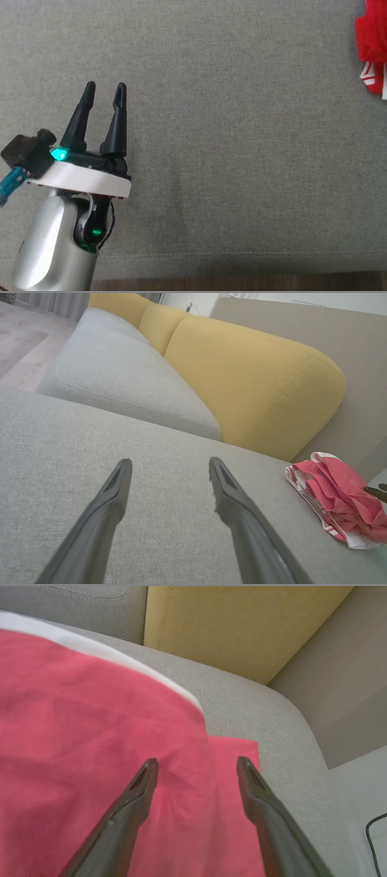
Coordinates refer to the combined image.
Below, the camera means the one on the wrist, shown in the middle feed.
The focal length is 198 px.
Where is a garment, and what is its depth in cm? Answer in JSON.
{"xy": [342, 495], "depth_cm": 31.1}
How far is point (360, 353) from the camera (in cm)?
66.2
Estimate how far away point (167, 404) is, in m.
0.583
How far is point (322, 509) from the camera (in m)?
0.339
